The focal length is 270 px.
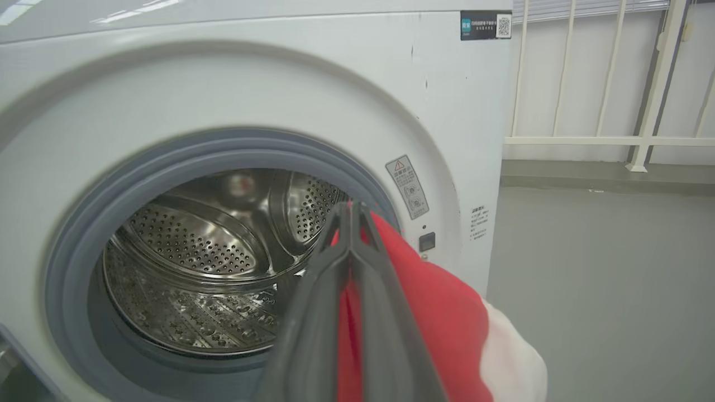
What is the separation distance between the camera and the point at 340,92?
23.7 centimetres

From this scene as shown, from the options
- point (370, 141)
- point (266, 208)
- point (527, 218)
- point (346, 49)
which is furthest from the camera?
point (527, 218)

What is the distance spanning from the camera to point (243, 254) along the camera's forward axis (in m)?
0.673

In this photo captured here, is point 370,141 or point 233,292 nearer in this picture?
point 370,141

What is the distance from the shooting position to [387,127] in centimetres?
26.8

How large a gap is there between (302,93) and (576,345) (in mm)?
879

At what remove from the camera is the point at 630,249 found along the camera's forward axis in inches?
37.53

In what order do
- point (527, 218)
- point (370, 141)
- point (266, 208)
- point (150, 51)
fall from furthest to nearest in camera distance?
point (527, 218)
point (266, 208)
point (370, 141)
point (150, 51)

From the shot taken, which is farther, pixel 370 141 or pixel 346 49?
pixel 370 141

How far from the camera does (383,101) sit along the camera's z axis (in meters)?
0.250

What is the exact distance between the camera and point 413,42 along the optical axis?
235 millimetres

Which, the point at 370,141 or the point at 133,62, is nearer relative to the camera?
the point at 133,62

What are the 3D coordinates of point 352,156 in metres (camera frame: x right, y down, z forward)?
(-0.004, -0.036, 0.268)

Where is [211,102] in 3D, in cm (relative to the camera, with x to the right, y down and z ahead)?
(-11.0, -6.9, 20.7)

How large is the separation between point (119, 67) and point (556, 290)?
1098 millimetres

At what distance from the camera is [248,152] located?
0.225 meters

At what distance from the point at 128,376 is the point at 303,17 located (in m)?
0.366

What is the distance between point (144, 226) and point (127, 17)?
0.545 metres

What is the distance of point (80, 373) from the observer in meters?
0.231

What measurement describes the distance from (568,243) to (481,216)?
97.4cm

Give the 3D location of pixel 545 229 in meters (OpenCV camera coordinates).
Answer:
(0.794, 0.152, 1.136)

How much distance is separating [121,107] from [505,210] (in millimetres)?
1445

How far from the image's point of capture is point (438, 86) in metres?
0.258
